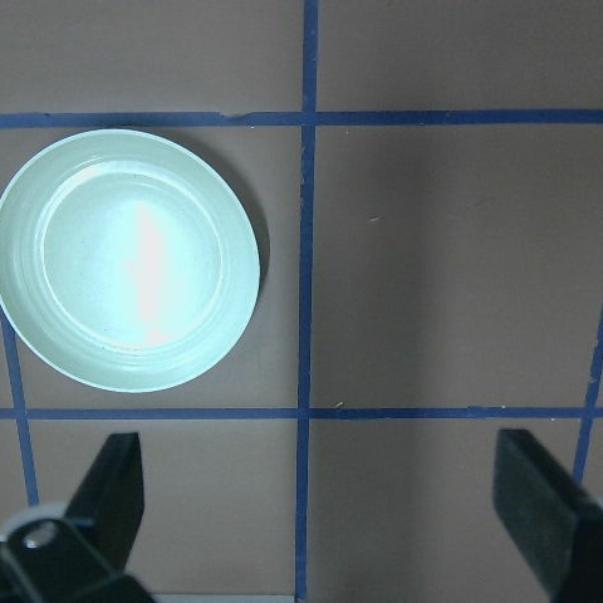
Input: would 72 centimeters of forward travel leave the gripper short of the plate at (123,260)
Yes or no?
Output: No.
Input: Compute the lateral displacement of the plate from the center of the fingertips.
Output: My estimate is 13.3 centimeters to the left.
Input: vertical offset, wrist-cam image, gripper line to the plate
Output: Offset is 0.8 centimeters up.
